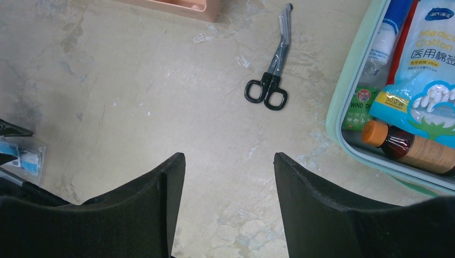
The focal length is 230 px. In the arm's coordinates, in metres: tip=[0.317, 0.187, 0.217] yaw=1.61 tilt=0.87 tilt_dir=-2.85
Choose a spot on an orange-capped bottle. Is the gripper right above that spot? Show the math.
Orange-capped bottle: pixel (414, 150)
Going straight down, the gripper lands at: (270, 134)
Offset right in the image: about 0.163 m
Offset up in the image: about -0.011 m
Image right, in the arm's axes = (cos(yaw), sin(yaw)) = (cos(1.61), sin(1.61)) = (-0.039, 0.999)
Image up, in the arm's axes = (-sin(yaw), cos(yaw)) = (-0.999, -0.039)
Move = offset right * image right + offset up * image up = 0.163 * (-0.039, 0.999) + (-0.011) * (-0.999, -0.039) = (0.005, 0.163) m
Goal = tip + move = (0.317, 0.187) + (0.005, 0.163) = (0.322, 0.350) m
Length of the move = sqrt(0.005^2 + 0.163^2) = 0.163 m
Lined up (within 0.02 m)? 0.163 >= 0.02, so no
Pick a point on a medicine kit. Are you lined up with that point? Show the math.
Medicine kit: pixel (392, 105)
Going straight down, the gripper lands at: (270, 134)
Offset right in the image: about 0.142 m
Offset up in the image: about 0.038 m
Image right, in the arm's axes = (cos(yaw), sin(yaw)) = (cos(1.61), sin(1.61)) = (-0.039, 0.999)
Image up, in the arm's axes = (-sin(yaw), cos(yaw)) = (-0.999, -0.039)
Move = offset right * image right + offset up * image up = 0.142 * (-0.039, 0.999) + 0.038 * (-0.999, -0.039) = (-0.043, 0.140) m
Goal = tip + move = (0.317, 0.187) + (-0.043, 0.140) = (0.274, 0.327) m
Length of the move = sqrt((-0.043)^2 + 0.140^2) = 0.146 m
Lined up (within 0.02 m)? 0.146 >= 0.02, so no
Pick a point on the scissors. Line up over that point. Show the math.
Scissors: pixel (269, 83)
Going straight down, the gripper lands at: (270, 134)
Offset right in the image: about -0.001 m
Offset up in the image: about 0.075 m
Image right, in the arm's axes = (cos(yaw), sin(yaw)) = (cos(1.61), sin(1.61)) = (-0.039, 0.999)
Image up, in the arm's axes = (-sin(yaw), cos(yaw)) = (-0.999, -0.039)
Move = offset right * image right + offset up * image up = -0.001 * (-0.039, 0.999) + 0.075 * (-0.999, -0.039) = (-0.075, -0.004) m
Goal = tip + move = (0.317, 0.187) + (-0.075, -0.004) = (0.242, 0.183) m
Length of the move = sqrt((-0.075)^2 + (-0.004)^2) = 0.075 m
Lined up before the move (within 0.02 m)? 0.075 >= 0.02, so no
